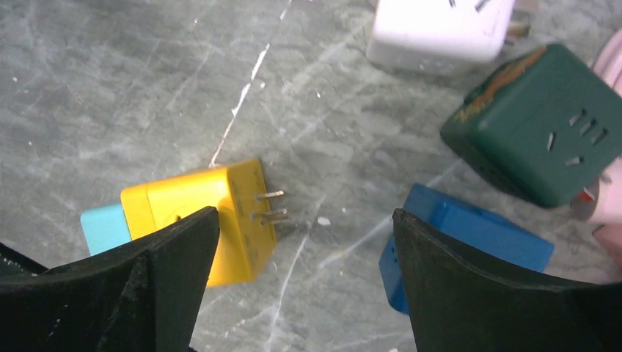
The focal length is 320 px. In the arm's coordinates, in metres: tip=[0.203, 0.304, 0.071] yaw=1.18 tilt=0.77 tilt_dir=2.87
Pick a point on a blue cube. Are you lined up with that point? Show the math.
Blue cube: pixel (472, 224)
Going straight down, the gripper lands at: (319, 193)
Gap right in the picture ~ 0.076 m
Gap up in the picture ~ -0.004 m
Picture right, in the arm's axes = (cos(yaw), sin(yaw)) = (cos(1.18), sin(1.18)) = (0.381, 0.925)
Picture up, in the arm's axes = (-sin(yaw), cos(yaw)) = (-0.925, 0.381)
Move = gap right * picture right + gap up * picture up = 0.076 * (0.381, 0.925) + (-0.004) * (-0.925, 0.381) = (0.033, 0.069) m
New position = tip + move = (0.203, 0.304) + (0.033, 0.069) = (0.236, 0.373) m
Length of the move = sqrt(0.033**2 + 0.069**2) = 0.076 m
Lined up (within 0.02 m)? 0.076 >= 0.02, so no
